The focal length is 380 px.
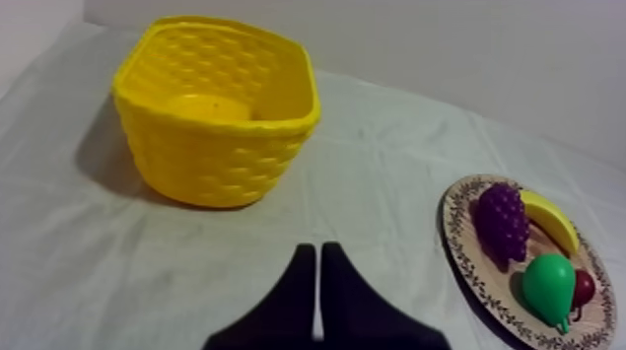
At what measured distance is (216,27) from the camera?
1.479ft

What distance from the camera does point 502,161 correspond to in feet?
2.117

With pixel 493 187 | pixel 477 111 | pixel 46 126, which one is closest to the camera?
pixel 46 126

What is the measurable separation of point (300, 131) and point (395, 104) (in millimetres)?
404

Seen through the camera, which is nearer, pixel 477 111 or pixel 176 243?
pixel 176 243

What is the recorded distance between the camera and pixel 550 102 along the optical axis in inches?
30.02

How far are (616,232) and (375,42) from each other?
64.0cm

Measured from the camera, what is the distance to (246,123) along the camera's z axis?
29.2 centimetres

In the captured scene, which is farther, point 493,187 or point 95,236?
point 493,187

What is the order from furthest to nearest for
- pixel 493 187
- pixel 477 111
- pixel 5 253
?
pixel 477 111, pixel 493 187, pixel 5 253

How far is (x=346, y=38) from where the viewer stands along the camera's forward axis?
66.2 cm

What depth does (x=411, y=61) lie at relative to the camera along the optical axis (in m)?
0.696

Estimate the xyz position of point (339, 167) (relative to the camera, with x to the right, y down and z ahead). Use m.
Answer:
(0.034, -0.010, 0.483)

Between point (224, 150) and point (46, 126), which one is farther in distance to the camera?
point (46, 126)

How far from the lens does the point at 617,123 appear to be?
0.810 meters

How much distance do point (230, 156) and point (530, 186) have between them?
55.7 cm

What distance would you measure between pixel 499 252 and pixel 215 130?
0.358m

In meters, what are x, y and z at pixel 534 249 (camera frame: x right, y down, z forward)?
(0.317, 0.106, 0.470)

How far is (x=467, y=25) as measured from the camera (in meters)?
0.652

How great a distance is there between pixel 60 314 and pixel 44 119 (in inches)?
10.46

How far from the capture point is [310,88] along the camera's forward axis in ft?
1.235

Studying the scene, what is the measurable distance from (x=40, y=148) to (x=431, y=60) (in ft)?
2.192

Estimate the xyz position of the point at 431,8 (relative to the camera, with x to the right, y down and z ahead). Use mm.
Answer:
(218, -307, 631)
